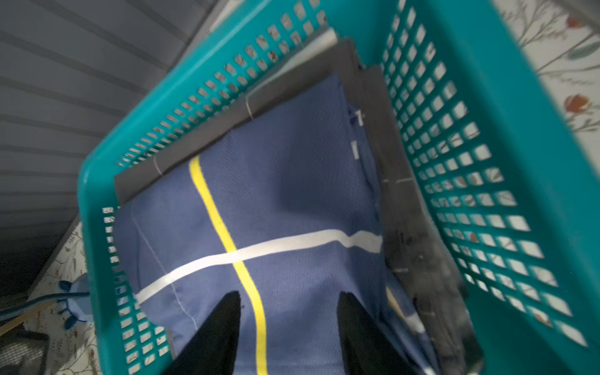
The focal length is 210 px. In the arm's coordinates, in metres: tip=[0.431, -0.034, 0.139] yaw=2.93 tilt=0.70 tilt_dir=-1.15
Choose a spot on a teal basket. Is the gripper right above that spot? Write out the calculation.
Teal basket: pixel (507, 178)
Going straight down, the gripper lands at: (317, 284)
Offset right in the image ≈ 0.085 m
Offset up in the image ≈ 0.053 m
Image right, in the arm's axes = (cos(yaw), sin(yaw)) = (cos(2.93), sin(2.93)) = (-0.978, 0.210)
Image up, in the arm's axes = (-sin(yaw), cos(yaw)) = (-0.210, -0.978)
Move = offset right * image right + offset up * image up = 0.085 * (-0.978, 0.210) + 0.053 * (-0.210, -0.978) = (-0.094, -0.034) m
Goal = tip + move = (0.431, -0.034) + (-0.094, -0.034) = (0.337, -0.068) m
Distance to move = sqrt((-0.094)^2 + (-0.034)^2) = 0.100 m
Lined up (within 0.02 m)? 0.100 >= 0.02, so no
